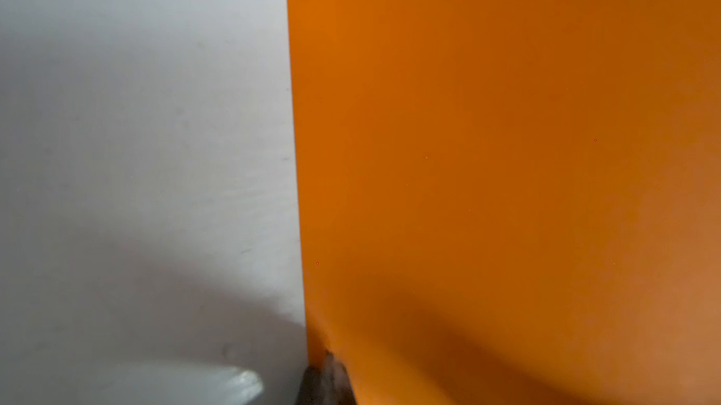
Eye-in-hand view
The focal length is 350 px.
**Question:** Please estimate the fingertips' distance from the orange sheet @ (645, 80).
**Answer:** 9.2 cm.

